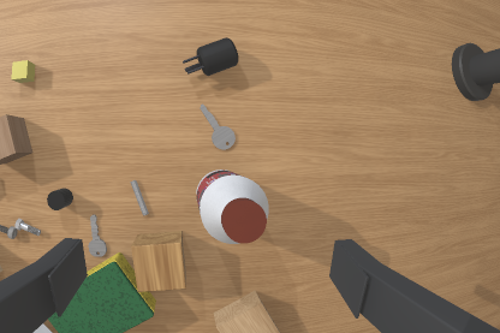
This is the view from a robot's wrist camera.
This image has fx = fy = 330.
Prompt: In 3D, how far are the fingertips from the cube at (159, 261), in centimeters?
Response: 23cm

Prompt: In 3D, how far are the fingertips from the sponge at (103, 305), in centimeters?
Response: 27cm

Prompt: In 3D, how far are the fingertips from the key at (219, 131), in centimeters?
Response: 27cm

